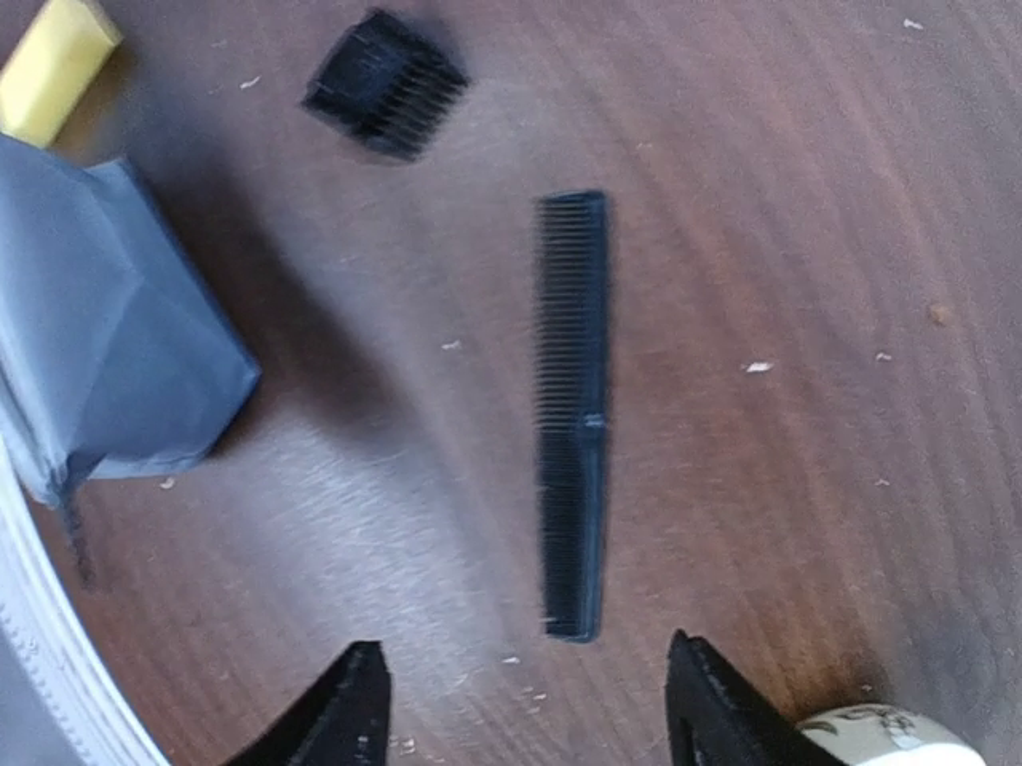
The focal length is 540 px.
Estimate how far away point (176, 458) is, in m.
0.19
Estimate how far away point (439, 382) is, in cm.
20.1
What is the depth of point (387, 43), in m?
0.18
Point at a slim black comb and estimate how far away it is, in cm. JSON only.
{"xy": [574, 415], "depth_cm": 19.4}
